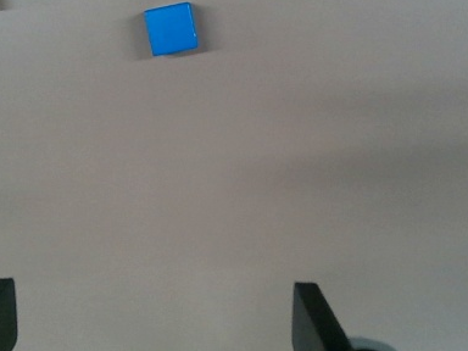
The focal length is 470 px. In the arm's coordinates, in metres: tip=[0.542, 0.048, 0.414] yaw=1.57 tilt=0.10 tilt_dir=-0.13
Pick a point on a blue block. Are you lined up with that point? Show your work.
Blue block: pixel (170, 22)
Going straight down, the gripper lands at: (182, 94)
Offset right in the picture: about -0.010 m
Offset up in the picture: about 0.088 m
Picture right, in the arm's axes = (cos(yaw), sin(yaw)) = (cos(1.57), sin(1.57)) = (0.001, 1.000)
Picture up, in the arm's axes = (-sin(yaw), cos(yaw)) = (-1.000, 0.001)
Move = offset right * picture right + offset up * picture up = -0.010 * (0.001, 1.000) + 0.088 * (-1.000, 0.001) = (-0.088, -0.010) m
Goal = tip + move = (0.542, 0.048) + (-0.088, -0.010) = (0.454, 0.038) m
Length of the move = sqrt((-0.088)^2 + (-0.010)^2) = 0.089 m
Lined up (within 0.02 m)? 0.089 >= 0.02, so no
